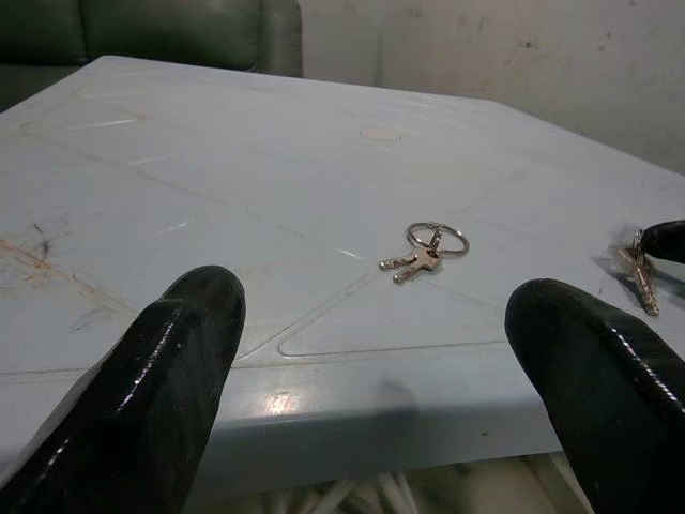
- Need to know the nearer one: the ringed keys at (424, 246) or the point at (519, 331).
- Looks like the point at (519, 331).
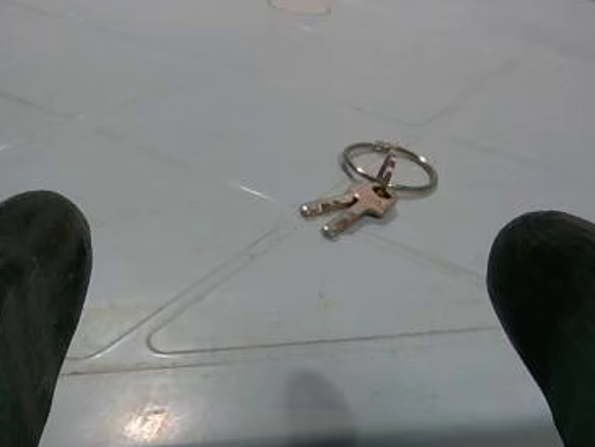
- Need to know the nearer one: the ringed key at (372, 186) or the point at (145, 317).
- Looks like the point at (145, 317).
